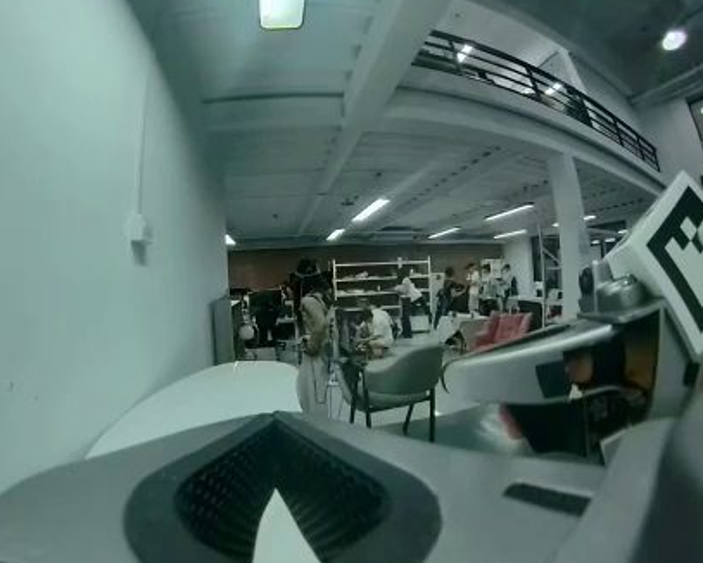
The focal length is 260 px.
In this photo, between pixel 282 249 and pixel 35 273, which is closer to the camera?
pixel 35 273

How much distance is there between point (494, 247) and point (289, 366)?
18.985ft

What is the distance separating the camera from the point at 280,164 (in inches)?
115.00

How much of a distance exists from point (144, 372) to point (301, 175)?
3.18 metres

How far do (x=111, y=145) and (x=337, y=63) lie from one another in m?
1.60

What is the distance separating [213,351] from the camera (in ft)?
5.52

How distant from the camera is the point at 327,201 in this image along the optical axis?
4113mm

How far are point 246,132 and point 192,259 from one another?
154.1 cm

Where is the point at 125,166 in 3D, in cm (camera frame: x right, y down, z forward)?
(-68.3, -38.3, 57.6)

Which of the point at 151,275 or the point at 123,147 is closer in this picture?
the point at 123,147

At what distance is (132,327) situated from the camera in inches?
24.15

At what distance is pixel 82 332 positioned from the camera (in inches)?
14.98

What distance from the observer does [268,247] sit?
462.4 cm

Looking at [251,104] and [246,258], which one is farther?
[246,258]

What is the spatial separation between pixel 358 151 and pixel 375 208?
1.27 meters

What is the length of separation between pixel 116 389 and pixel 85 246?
412 millimetres

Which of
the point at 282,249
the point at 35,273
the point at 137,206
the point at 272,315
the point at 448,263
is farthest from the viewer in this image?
the point at 448,263

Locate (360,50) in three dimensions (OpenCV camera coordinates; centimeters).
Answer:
(15.3, -146.5, 140.2)

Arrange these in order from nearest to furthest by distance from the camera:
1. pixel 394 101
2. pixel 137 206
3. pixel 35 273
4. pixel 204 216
pixel 35 273
pixel 137 206
pixel 204 216
pixel 394 101

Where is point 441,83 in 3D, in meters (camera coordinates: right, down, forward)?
(0.846, -1.625, 1.955)

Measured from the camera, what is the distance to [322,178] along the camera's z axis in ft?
11.20

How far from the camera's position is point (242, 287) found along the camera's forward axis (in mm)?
4553

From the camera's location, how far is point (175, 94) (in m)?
0.97
